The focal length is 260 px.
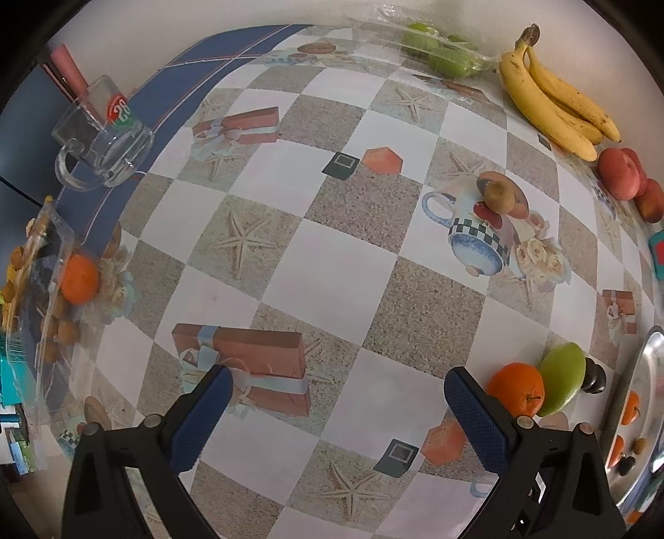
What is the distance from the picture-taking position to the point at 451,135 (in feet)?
0.575

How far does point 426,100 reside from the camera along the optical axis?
0.183 m

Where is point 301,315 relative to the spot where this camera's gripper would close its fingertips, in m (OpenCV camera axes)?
(-0.021, -0.021, 0.019)

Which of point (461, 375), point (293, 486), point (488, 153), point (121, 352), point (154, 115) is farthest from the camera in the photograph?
point (154, 115)

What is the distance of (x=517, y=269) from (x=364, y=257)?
0.115 metres

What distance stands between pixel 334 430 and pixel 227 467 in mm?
80

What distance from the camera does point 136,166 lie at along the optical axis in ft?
0.606

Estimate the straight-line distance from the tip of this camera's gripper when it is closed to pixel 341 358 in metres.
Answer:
0.014

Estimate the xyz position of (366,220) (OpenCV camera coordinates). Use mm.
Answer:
(20, -47, 162)

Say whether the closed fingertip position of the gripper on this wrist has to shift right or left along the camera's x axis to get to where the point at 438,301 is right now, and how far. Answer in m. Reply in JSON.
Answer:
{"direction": "right", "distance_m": 0.064}

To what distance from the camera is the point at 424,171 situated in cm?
16.9

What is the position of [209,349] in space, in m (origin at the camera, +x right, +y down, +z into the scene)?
(-0.081, 0.037, 0.146)

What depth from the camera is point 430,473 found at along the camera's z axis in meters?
0.125

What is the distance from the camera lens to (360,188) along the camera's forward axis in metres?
0.167

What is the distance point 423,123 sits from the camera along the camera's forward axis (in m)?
0.178

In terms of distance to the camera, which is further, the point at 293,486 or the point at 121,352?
the point at 121,352

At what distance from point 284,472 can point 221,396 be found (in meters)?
0.077

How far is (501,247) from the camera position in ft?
0.509

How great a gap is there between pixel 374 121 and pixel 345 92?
49 millimetres

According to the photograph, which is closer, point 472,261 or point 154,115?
point 472,261

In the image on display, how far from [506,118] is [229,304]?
0.323 m

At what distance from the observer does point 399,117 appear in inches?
7.05

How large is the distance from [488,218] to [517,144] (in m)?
0.115

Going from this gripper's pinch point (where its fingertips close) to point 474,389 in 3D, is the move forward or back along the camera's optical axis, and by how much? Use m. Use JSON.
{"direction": "back", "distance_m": 0.044}

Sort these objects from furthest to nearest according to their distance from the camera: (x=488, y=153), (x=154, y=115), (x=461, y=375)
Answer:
(x=154, y=115), (x=488, y=153), (x=461, y=375)

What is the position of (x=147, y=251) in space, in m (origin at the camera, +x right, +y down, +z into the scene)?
(-0.152, -0.032, 0.163)

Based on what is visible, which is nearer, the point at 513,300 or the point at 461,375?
the point at 461,375
